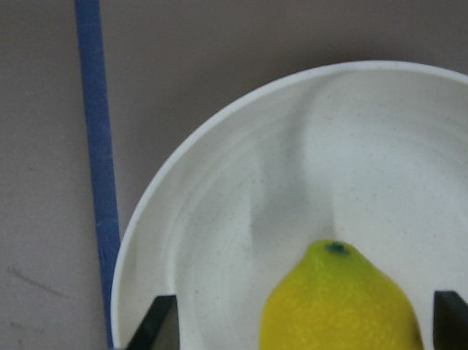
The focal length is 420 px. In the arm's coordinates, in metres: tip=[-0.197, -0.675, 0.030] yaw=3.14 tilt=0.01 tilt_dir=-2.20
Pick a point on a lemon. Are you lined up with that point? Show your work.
Lemon: pixel (342, 315)
Where the gripper would land: (303, 305)
Offset right in the picture ≈ 0.010 m
Offset up in the picture ≈ 0.010 m (as if seen from straight overhead; perspective puts the point's pixel below the landing spot)
Picture right, in the arm's axes = (cos(yaw), sin(yaw)) = (cos(3.14), sin(3.14)) = (-1.000, 0.002)
Picture up, in the arm's axes = (-sin(yaw), cos(yaw)) = (-0.002, -1.000)
Move = offset right · picture right + offset up · picture up = 0.010 · (-1.000, 0.002) + 0.010 · (-0.002, -1.000) = (-0.010, -0.010) m
Target = tip + move = (-0.197, -0.675) + (-0.010, -0.010) = (-0.207, -0.685) m
Length of the move = √((-0.010)² + (-0.010)²) = 0.014 m
Lined up (within 0.02 m)? 0.014 < 0.02, so yes
